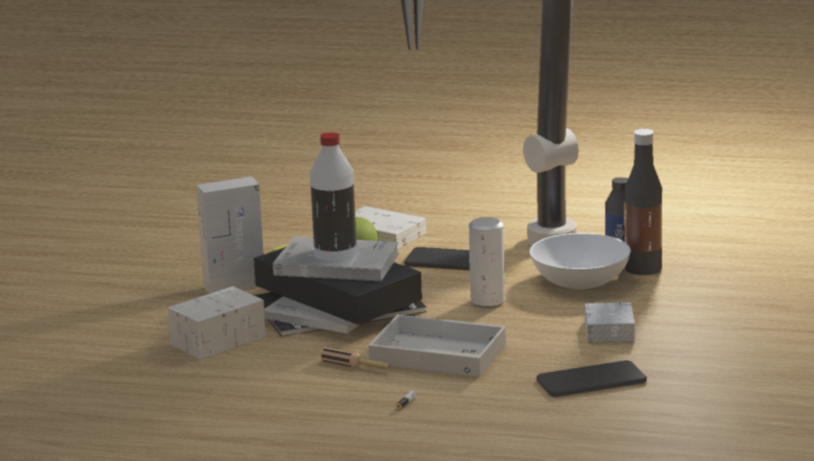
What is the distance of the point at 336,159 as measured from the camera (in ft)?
11.07

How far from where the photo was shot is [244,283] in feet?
11.66

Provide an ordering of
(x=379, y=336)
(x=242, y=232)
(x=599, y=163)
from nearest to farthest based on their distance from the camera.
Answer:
(x=379, y=336) → (x=242, y=232) → (x=599, y=163)

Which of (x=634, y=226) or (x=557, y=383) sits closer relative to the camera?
(x=557, y=383)

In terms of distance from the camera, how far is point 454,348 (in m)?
3.30

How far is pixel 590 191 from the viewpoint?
394.4cm

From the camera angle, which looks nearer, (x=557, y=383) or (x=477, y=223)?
(x=557, y=383)

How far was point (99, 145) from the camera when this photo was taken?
4.29m

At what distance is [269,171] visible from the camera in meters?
4.11

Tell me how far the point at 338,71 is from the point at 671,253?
50.05 inches

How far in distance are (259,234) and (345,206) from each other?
0.21 meters

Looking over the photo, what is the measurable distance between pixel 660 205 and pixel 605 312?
0.27 metres

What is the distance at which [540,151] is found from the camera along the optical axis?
361.7cm

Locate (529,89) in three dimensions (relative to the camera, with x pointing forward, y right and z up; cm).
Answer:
(454.1, 25.0, 28.7)

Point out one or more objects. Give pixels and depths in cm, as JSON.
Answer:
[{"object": "bowl", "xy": [580, 259], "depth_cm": 359.0}, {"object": "can", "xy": [487, 262], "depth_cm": 342.2}]

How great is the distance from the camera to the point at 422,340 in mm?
3334

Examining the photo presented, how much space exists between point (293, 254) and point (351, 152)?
78.0cm

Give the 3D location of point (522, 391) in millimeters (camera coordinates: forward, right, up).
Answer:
(3157, 164, -228)
